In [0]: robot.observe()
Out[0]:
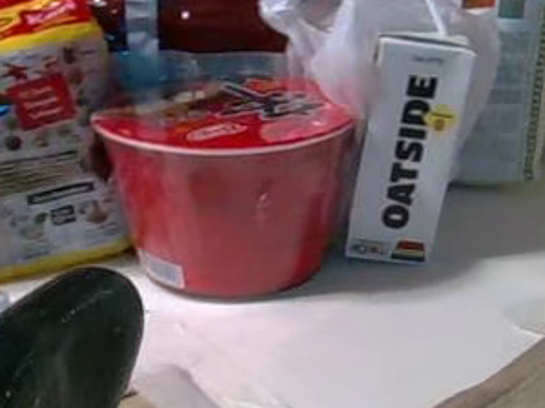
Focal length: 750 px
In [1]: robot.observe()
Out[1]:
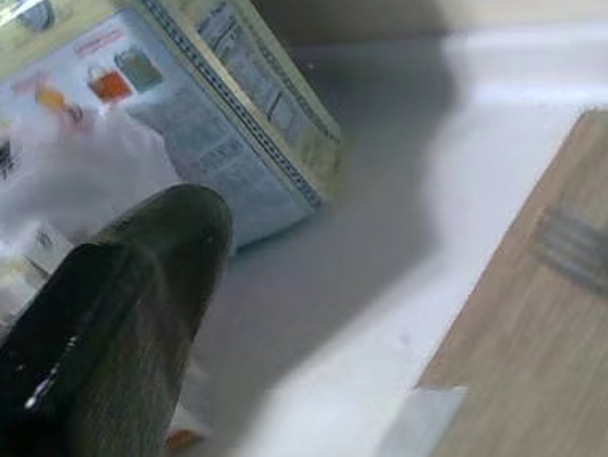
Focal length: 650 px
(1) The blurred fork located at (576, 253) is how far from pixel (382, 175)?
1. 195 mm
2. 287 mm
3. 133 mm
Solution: 3
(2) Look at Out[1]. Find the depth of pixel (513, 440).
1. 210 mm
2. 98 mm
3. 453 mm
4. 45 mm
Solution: 1
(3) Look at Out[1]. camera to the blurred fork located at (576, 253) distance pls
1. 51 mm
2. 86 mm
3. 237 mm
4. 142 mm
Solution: 3
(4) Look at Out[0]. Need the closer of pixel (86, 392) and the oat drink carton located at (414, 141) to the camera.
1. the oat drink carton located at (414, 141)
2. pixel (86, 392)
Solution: 2
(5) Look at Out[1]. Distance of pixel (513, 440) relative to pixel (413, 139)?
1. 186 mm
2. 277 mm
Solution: 1
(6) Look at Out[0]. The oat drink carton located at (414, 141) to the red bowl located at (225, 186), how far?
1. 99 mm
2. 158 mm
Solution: 1
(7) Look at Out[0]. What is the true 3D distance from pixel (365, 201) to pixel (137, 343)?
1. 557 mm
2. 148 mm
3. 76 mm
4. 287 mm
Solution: 4
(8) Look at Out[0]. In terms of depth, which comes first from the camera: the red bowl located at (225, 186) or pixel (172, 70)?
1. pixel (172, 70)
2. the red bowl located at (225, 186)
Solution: 2
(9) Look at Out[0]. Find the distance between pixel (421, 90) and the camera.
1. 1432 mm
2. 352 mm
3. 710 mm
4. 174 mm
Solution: 2
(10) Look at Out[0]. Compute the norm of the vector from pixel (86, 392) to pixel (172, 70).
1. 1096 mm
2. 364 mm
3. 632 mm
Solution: 2
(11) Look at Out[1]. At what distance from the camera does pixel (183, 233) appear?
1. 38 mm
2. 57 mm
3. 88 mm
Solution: 3
